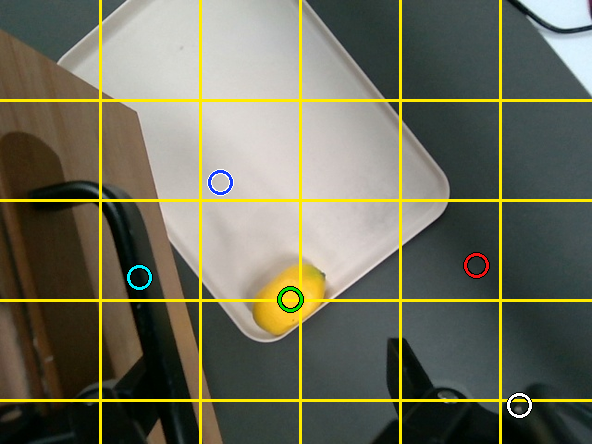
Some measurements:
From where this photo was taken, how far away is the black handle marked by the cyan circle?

0.111 metres.

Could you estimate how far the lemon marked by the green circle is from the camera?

I'd say 0.343 metres.

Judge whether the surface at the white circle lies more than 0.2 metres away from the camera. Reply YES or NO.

NO

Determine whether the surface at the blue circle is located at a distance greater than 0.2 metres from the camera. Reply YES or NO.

YES

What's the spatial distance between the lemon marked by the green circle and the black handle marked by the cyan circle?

It comes to 0.243 metres.

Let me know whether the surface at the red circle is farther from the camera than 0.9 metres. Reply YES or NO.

NO

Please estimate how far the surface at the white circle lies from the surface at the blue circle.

I'd say 0.339 metres.

